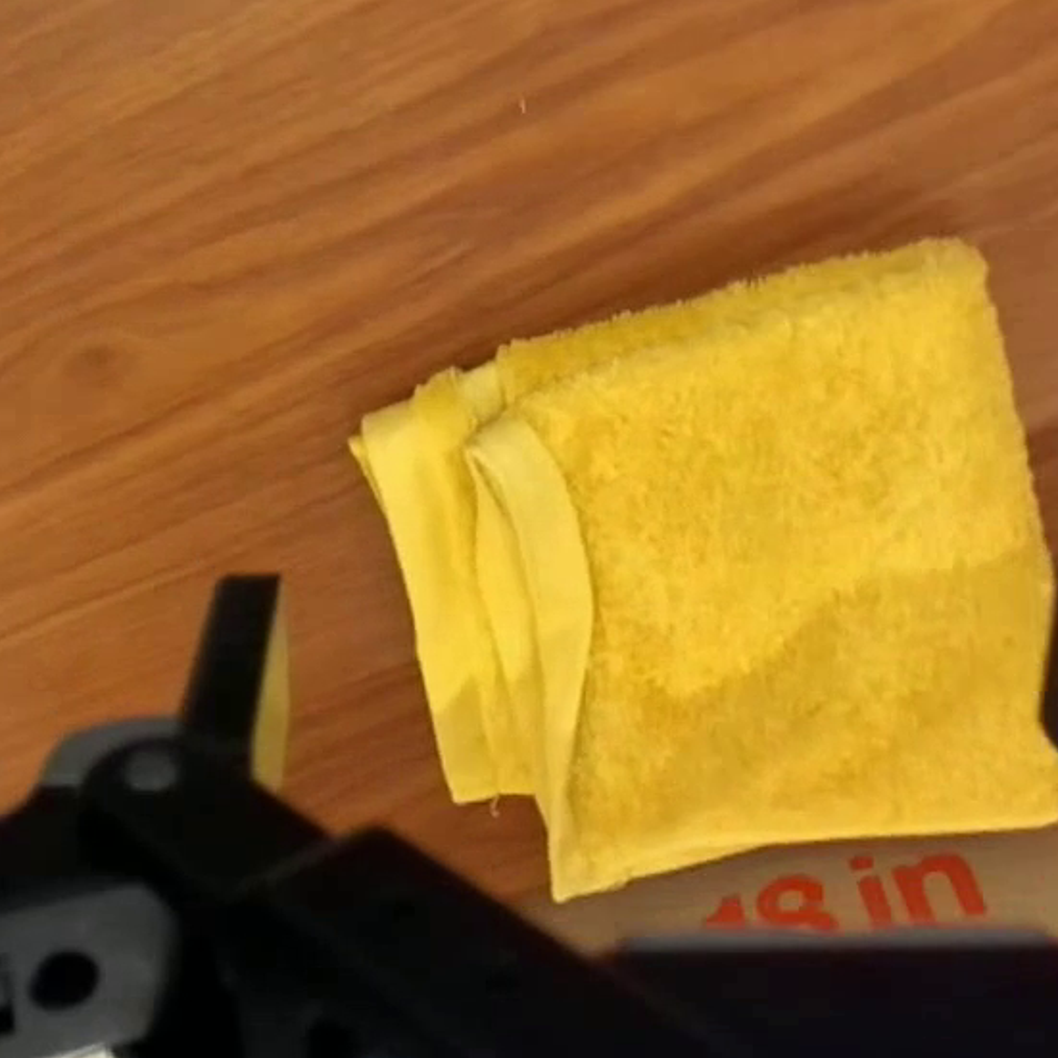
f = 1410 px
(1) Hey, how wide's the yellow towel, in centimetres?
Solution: Roughly 18.1 centimeters.
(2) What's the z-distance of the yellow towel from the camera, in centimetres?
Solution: Roughly 39.6 centimeters.
